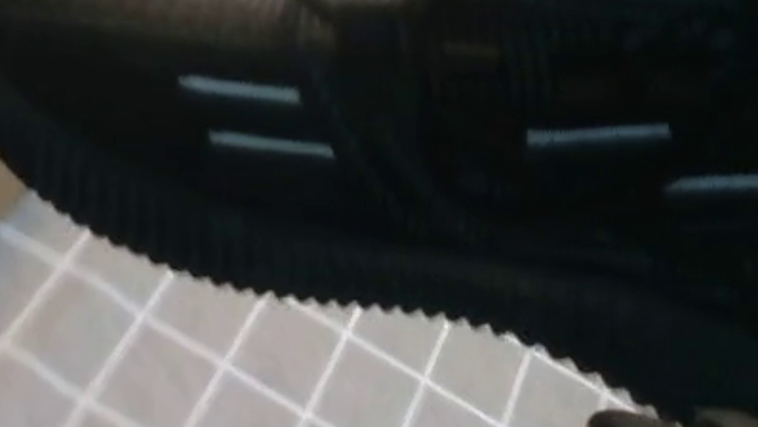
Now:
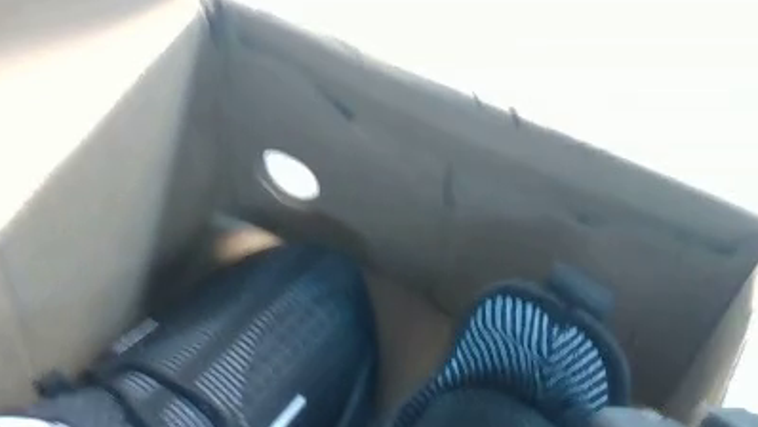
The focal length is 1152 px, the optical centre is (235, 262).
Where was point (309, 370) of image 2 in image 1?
out of view
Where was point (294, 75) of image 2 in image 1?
out of view
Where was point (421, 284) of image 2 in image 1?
out of view
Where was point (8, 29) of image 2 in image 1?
out of view
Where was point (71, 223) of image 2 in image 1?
out of view
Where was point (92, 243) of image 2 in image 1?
out of view
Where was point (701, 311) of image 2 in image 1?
out of view
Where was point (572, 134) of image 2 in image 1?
out of view
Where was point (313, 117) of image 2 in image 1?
out of view
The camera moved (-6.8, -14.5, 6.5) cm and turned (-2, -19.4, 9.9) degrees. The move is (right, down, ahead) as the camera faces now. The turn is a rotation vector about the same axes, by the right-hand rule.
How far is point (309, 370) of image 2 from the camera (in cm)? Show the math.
In image 1: out of view, so can't triangulate
Depth: about 42.0 cm
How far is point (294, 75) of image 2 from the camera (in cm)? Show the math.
In image 1: out of view, so can't triangulate
Depth: about 41.9 cm
